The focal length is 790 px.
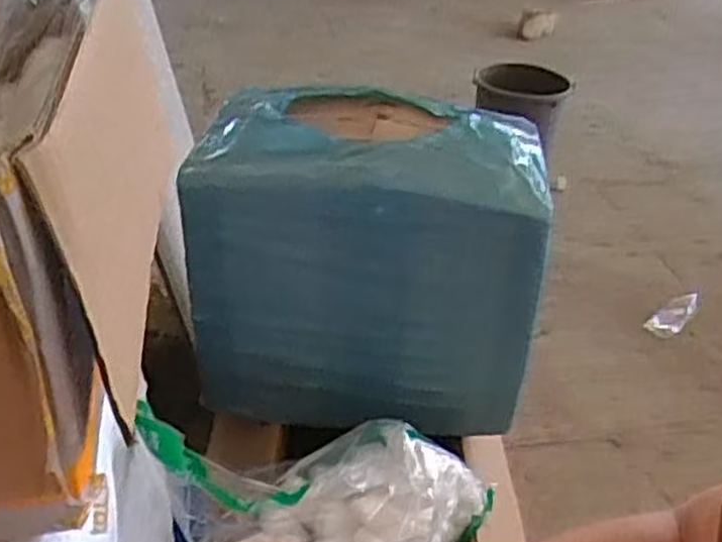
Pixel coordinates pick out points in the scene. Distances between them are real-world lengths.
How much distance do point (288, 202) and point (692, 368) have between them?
43.42 inches

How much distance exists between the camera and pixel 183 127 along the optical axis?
152.7 centimetres

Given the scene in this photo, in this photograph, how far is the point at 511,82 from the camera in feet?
7.403

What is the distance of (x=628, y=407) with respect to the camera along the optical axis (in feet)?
4.911

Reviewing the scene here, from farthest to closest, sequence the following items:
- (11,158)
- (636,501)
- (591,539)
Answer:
1. (636,501)
2. (591,539)
3. (11,158)

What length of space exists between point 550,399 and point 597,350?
9.24 inches

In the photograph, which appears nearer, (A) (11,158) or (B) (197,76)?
(A) (11,158)

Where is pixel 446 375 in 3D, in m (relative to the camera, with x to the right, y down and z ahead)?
(0.109, 0.133, 1.001)

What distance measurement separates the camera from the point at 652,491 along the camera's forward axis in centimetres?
133.0

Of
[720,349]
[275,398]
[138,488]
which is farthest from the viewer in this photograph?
[720,349]

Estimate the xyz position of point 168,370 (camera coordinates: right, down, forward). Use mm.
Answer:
(-337, 175, 1385)

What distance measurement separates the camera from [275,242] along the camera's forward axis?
0.895m

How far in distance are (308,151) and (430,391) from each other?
0.350 metres

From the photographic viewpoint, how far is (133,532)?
0.751m

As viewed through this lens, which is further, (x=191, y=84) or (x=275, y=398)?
(x=191, y=84)

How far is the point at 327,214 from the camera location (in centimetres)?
87.8

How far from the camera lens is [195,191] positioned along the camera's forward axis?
0.885 meters

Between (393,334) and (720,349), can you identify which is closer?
(393,334)

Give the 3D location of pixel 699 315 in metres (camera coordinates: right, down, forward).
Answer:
(0.769, 0.101, 1.781)

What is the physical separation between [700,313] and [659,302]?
0.091 meters

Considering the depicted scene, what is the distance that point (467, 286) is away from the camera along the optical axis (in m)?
0.894

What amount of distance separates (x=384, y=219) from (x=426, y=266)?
0.071m

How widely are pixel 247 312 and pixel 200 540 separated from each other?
0.279 metres
